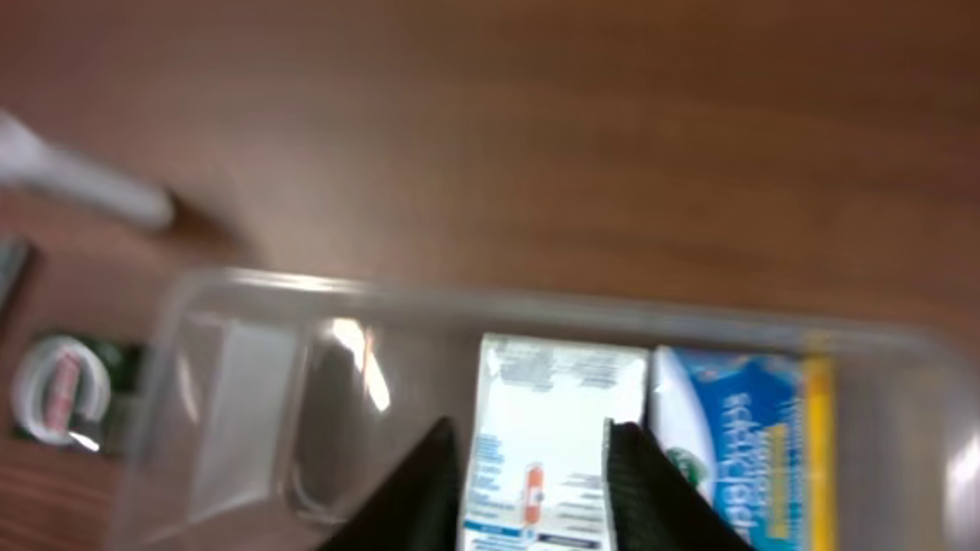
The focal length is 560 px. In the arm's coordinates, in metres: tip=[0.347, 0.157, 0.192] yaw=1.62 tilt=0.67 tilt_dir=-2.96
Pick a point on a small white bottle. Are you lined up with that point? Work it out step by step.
Small white bottle: pixel (44, 168)
Spot straight below the gripper: (585, 400)
Gap right in the picture ≈ -0.278 m
Gap up in the picture ≈ 0.112 m
Picture right, in the arm's axes = (cos(yaw), sin(yaw)) = (cos(1.62), sin(1.62)) = (-0.049, 0.999)
Picture up, in the arm's axes = (-sin(yaw), cos(yaw)) = (-0.999, -0.049)
Move = gap right · picture right + gap up · picture up = -0.278 · (-0.049, 0.999) + 0.112 · (-0.999, -0.049) = (-0.098, -0.283) m
New position = tip + move = (0.347, 0.157) + (-0.098, -0.283) = (0.249, -0.126) m
Distance to move = √((-0.098)² + (-0.283)²) = 0.299 m
Lined up (within 0.02 m)? 0.299 ≥ 0.02, so no
